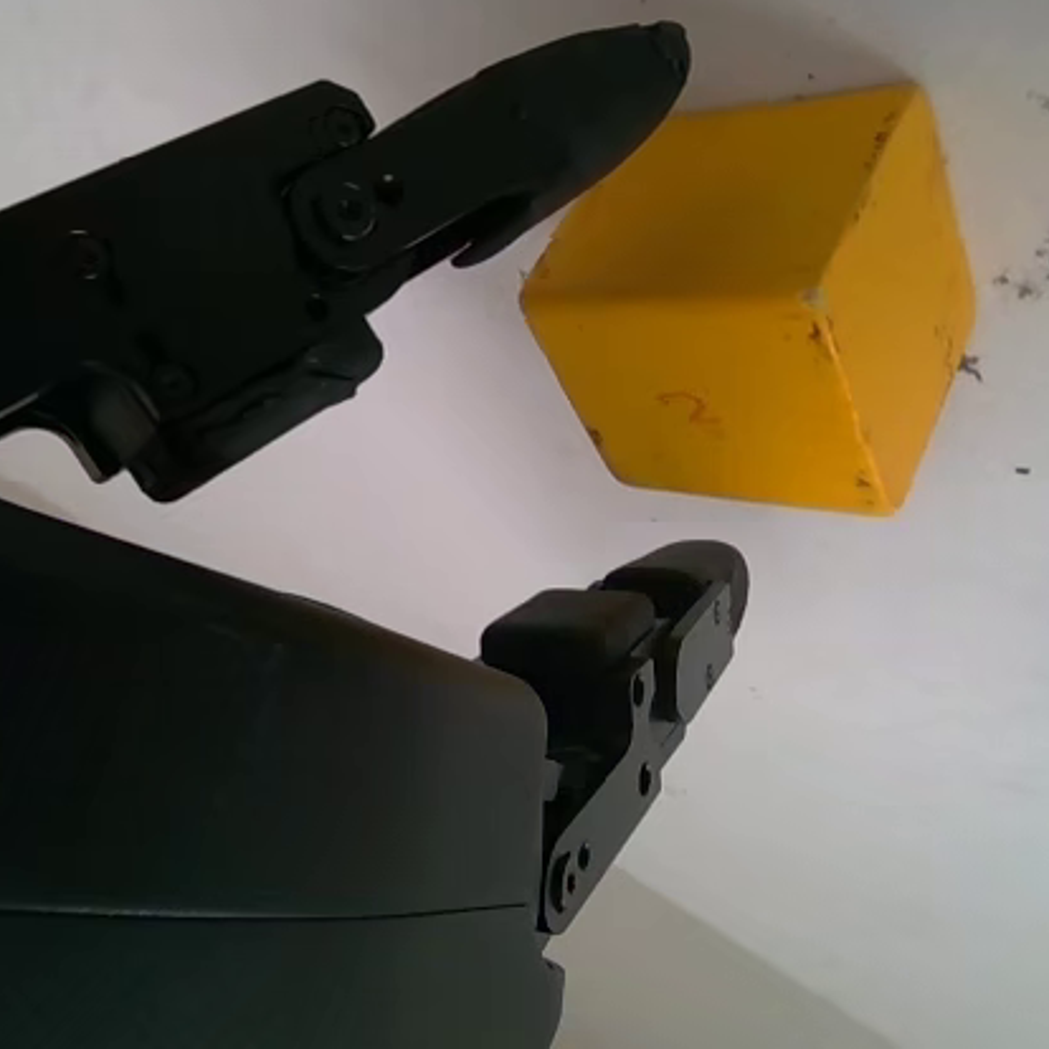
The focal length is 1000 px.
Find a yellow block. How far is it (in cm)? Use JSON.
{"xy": [758, 302], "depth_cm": 12.7}
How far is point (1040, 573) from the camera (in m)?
0.214
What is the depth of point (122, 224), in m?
0.081
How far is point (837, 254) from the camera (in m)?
0.125
